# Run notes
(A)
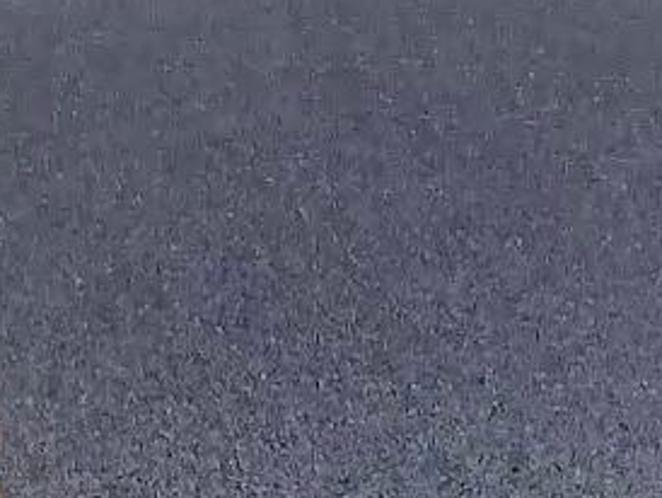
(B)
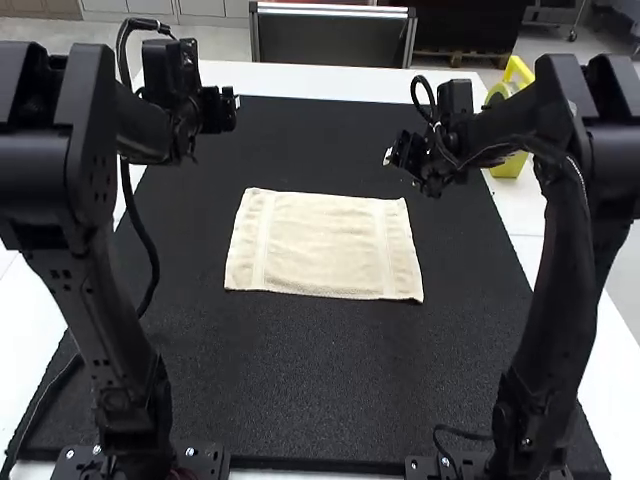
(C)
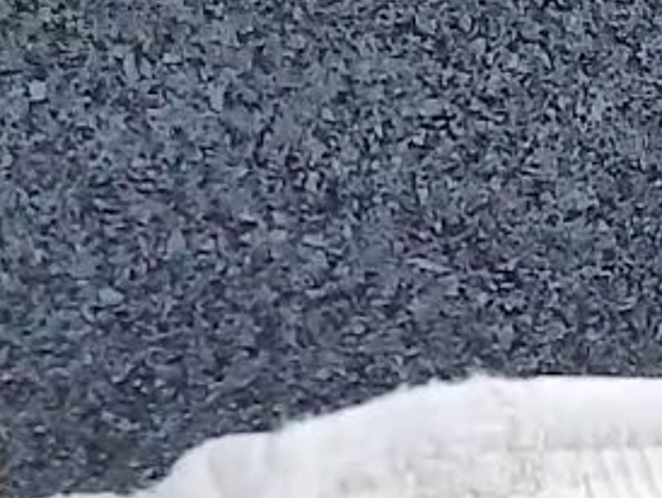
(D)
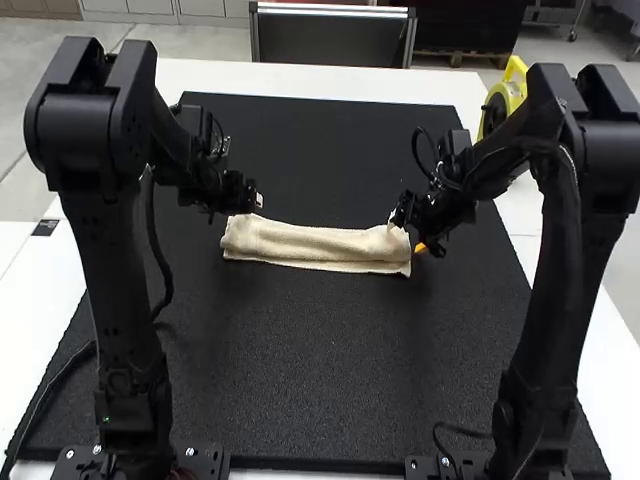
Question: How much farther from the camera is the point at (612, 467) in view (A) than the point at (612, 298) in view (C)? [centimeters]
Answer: 24.0 cm

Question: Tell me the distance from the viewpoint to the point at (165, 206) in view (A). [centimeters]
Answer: 50.6 cm

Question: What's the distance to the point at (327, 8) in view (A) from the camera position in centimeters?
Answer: 61.8 cm

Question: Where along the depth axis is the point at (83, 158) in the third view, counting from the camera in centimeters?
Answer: 17.3 cm

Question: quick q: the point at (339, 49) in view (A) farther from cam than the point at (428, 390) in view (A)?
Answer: yes

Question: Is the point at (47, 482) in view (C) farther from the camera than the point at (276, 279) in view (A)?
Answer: no

